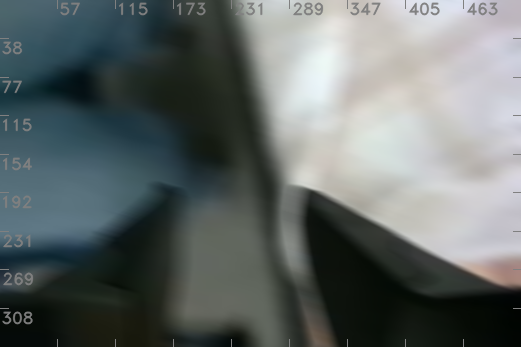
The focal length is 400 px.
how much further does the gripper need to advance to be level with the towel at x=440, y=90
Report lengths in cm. 13.4
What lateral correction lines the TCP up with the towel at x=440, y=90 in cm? right 12.2
